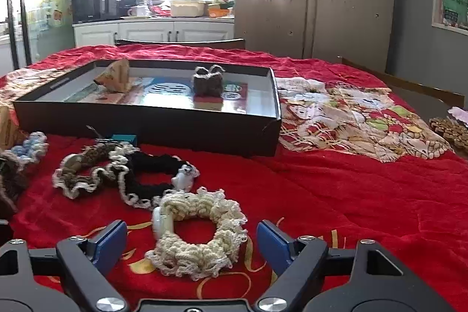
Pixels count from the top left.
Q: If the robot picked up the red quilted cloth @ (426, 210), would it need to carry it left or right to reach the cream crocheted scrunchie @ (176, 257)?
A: left
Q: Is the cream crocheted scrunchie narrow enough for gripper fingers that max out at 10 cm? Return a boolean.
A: True
